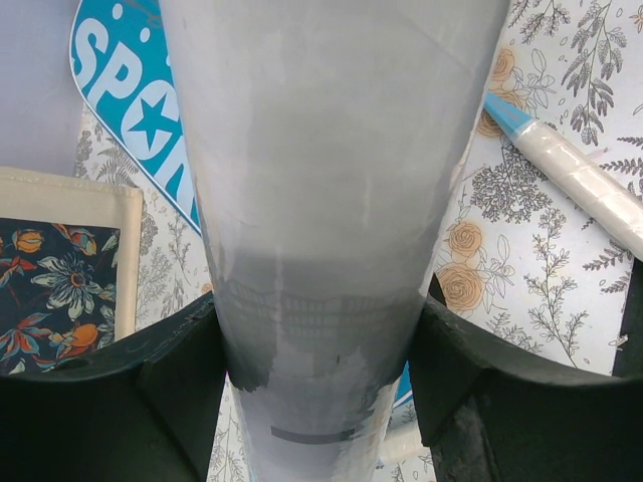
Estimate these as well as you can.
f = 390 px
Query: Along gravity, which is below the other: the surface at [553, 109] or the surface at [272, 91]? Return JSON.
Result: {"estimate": "surface at [553, 109]"}
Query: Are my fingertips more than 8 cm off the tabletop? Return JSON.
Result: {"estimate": true}
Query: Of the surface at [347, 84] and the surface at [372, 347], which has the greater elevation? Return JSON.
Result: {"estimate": "surface at [347, 84]"}
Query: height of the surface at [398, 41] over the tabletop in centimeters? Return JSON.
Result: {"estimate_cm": 28.8}
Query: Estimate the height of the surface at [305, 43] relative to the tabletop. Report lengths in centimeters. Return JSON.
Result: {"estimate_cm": 29.5}
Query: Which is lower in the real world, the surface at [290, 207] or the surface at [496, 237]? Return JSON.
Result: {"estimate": "surface at [496, 237]"}
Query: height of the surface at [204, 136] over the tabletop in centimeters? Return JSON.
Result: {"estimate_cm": 28.9}
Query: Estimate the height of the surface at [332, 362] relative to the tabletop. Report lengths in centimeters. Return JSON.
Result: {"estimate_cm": 25.3}
